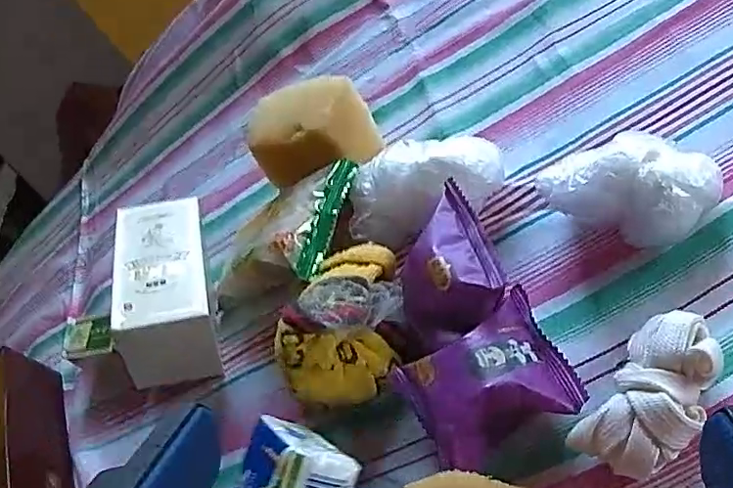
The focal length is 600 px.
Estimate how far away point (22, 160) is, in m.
0.98
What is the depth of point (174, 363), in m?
0.28
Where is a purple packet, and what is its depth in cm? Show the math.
Pixel: (470, 393)
Endpoints: (425, 427), (551, 344)
Span in pixels = √((551 - 425)² + (427 - 344)²) = 151 px
True span ≈ 5.2 cm
Distance = focal length · true span / span in pixels = 600 · 5.2 / 151 = 20.7 cm
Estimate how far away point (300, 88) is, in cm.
29.1
